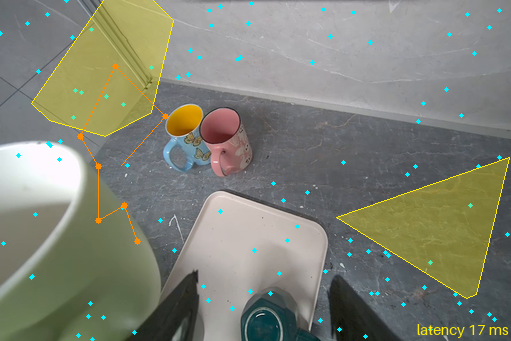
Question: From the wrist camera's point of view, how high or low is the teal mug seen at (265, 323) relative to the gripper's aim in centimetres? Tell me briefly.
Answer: Target offset 16.9 cm down.

